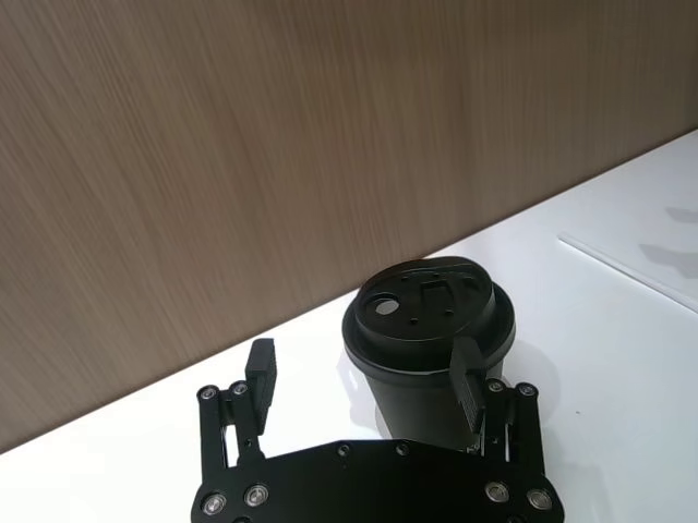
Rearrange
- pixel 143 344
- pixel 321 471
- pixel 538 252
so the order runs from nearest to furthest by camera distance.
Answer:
pixel 321 471
pixel 143 344
pixel 538 252

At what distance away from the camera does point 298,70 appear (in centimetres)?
33.0

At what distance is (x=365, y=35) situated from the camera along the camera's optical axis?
342 millimetres

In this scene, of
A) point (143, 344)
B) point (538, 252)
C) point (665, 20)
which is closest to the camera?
point (143, 344)

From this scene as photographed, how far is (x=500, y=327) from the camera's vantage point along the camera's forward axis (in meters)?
0.203

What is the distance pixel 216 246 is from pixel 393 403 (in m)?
0.210

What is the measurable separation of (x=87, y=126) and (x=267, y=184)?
13.2 cm

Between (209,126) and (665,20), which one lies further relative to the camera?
(665,20)

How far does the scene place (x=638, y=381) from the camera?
27.3cm

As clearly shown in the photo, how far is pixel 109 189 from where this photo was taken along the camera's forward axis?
11.94 inches

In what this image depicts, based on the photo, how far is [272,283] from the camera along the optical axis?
1.294ft

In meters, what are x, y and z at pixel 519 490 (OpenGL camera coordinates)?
(0.043, -0.057, -0.107)

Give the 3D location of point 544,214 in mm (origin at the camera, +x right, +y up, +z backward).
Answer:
(221, 55, -480)

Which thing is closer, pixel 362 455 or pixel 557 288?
pixel 362 455

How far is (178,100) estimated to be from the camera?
0.301m

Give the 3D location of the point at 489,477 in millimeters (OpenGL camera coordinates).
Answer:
(37, -56, -111)

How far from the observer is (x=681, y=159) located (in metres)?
0.541

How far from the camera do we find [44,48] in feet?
0.843

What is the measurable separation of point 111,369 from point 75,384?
0.028 meters

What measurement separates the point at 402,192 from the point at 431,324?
0.246m

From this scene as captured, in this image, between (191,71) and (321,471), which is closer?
(321,471)

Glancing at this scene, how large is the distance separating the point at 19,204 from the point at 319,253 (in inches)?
9.00

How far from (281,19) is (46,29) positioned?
0.487ft
